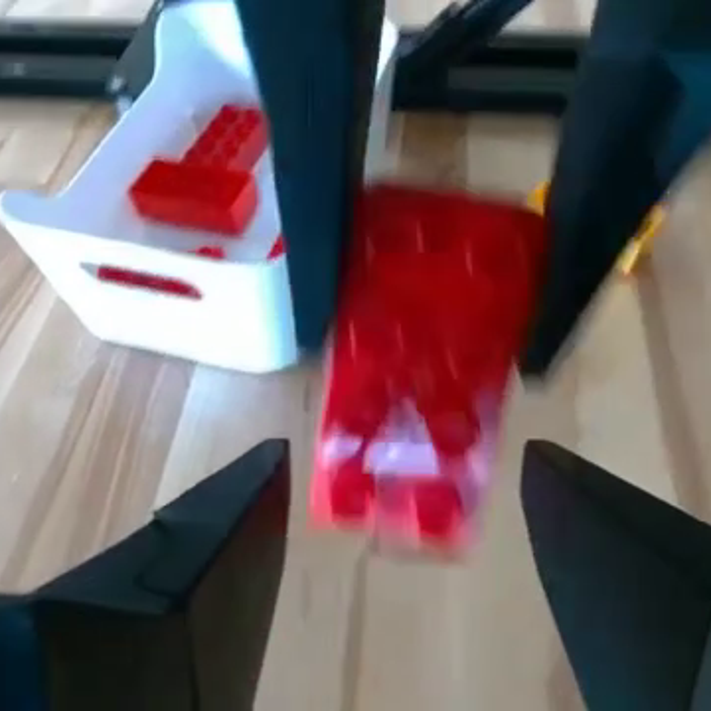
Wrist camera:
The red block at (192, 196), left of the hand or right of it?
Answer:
left
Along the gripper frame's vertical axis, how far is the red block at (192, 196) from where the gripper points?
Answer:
2.1 cm up
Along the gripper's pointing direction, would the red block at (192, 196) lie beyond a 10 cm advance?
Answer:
yep
